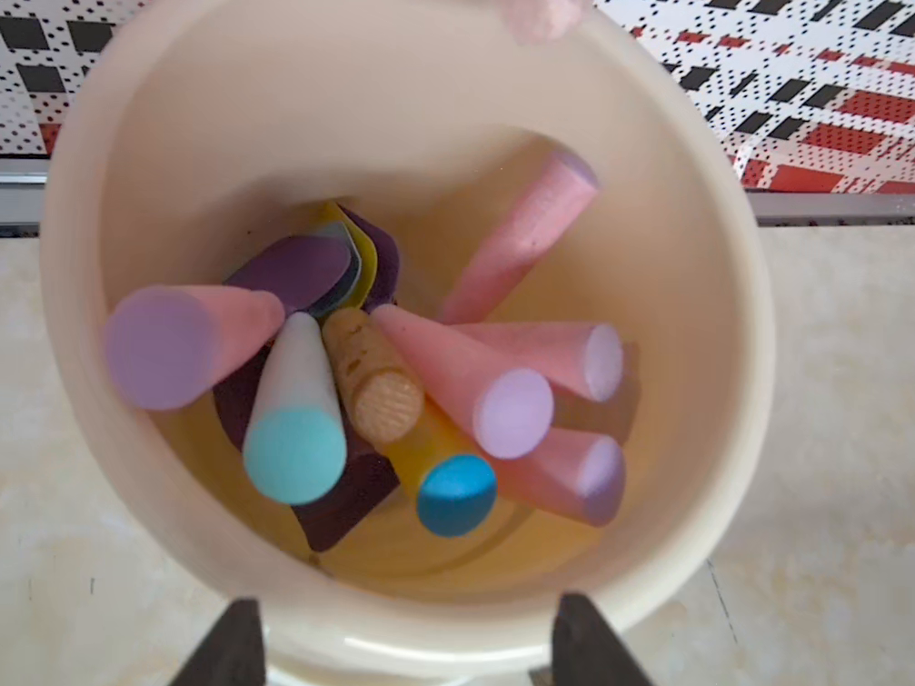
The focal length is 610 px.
> Give the lateral move that would center the gripper on the bucket at (92,328). Report lengths in centimetres. Positive means right.
-7.2
> How much more must the gripper move forward for its fingers to be level with the bucket at (92,328) (centimetres)?
6.0
> For the hand to aim right at the bucket at (92,328), up or down according to its camera?
up
